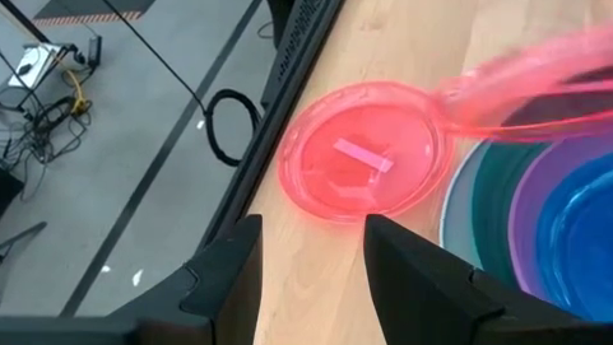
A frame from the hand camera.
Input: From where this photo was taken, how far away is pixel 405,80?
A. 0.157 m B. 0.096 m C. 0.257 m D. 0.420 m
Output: D
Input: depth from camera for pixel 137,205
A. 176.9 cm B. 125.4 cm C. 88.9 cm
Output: A
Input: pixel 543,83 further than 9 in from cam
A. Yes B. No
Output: A
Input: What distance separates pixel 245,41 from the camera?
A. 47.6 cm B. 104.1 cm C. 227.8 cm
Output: C
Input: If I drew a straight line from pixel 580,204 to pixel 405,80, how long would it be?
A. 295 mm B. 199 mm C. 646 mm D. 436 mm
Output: B
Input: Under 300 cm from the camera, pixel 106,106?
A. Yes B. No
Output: A
